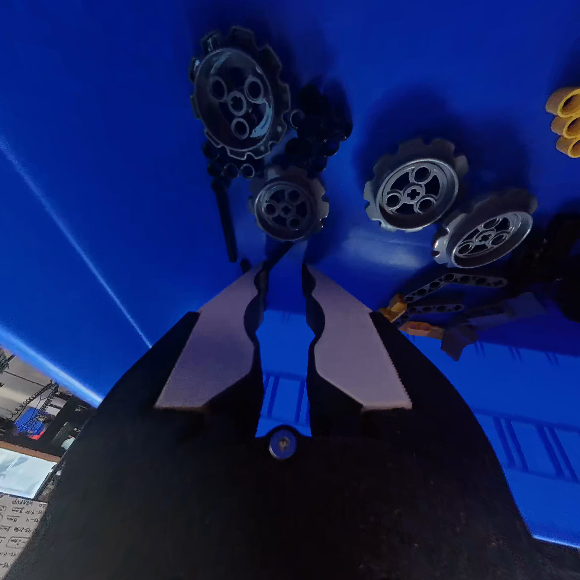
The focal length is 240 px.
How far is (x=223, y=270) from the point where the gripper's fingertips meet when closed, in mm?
41

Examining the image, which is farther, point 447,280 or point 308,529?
point 447,280

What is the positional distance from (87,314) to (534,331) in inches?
9.39

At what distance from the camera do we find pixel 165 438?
0.185ft

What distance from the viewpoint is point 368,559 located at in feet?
0.125

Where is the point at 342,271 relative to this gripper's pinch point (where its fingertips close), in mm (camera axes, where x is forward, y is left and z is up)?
(1, -33, -3)

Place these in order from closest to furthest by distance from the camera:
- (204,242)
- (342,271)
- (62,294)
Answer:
(62,294) < (204,242) < (342,271)

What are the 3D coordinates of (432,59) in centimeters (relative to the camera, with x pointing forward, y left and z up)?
(8.2, -4.8, 7.7)

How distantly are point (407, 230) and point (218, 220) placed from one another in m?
0.097

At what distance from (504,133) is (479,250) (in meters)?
0.047

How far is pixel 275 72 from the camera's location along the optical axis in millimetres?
85

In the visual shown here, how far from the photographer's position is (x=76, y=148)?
0.062 meters

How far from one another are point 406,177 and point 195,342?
0.348 ft

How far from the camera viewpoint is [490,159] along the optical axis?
0.322 feet

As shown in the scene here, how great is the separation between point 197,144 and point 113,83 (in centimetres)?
4.0

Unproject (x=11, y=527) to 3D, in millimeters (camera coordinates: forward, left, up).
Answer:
(1085, 1244, -1058)

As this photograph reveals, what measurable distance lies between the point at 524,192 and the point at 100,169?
0.147 m

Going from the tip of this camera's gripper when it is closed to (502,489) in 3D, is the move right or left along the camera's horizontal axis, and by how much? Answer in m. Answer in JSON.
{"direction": "right", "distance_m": 0.043}

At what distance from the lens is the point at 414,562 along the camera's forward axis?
0.124 ft

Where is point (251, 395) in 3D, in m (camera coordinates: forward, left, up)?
(0.071, 0.011, -0.031)

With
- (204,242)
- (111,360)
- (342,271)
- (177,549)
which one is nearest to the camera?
(177,549)

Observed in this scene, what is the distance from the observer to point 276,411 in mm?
147

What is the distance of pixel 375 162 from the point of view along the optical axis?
107mm

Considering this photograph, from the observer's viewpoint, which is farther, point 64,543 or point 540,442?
point 540,442

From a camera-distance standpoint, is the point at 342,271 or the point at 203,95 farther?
the point at 342,271

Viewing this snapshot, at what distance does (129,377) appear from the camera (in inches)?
2.76

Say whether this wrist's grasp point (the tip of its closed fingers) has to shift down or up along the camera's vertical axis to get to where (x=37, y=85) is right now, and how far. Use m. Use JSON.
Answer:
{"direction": "up", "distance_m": 0.029}
